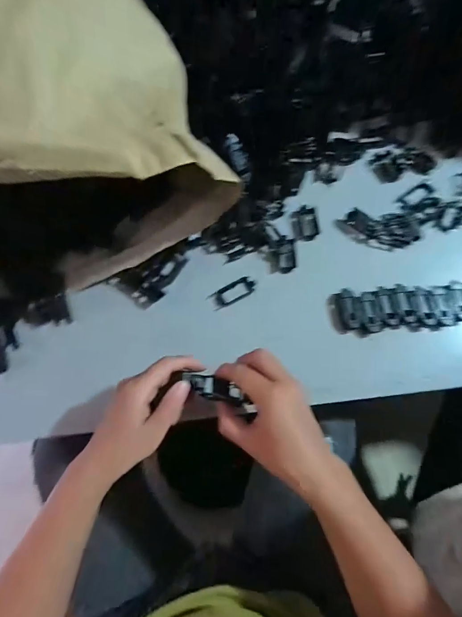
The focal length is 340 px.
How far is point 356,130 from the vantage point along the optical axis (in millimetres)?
489

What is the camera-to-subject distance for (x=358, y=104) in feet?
1.57

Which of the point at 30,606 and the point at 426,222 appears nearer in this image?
the point at 30,606

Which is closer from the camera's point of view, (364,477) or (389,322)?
(389,322)

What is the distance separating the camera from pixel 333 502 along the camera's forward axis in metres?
0.28

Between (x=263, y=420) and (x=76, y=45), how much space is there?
0.35 m

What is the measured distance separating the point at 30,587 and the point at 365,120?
0.65m

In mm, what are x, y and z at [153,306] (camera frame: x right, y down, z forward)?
(-98, -3, 432)

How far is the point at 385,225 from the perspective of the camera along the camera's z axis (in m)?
0.44

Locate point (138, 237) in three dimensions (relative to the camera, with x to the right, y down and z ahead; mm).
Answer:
(-113, -87, 414)

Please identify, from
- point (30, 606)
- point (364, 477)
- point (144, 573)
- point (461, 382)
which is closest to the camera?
point (30, 606)

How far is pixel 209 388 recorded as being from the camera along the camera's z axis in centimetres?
32.5

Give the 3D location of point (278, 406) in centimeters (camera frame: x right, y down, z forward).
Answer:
(4.0, 8.2, 28.6)

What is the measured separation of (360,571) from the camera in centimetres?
27.9

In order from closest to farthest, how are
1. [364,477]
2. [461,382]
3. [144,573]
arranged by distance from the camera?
[461,382], [144,573], [364,477]

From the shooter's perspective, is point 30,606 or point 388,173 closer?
point 30,606

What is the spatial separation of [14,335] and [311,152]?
44.9 centimetres

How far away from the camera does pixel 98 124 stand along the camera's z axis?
0.28 m

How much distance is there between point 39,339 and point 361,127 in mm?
522

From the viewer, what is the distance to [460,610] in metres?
0.39

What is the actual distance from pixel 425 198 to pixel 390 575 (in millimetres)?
431

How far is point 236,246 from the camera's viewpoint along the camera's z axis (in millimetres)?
441

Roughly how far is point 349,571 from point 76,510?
24.2 cm
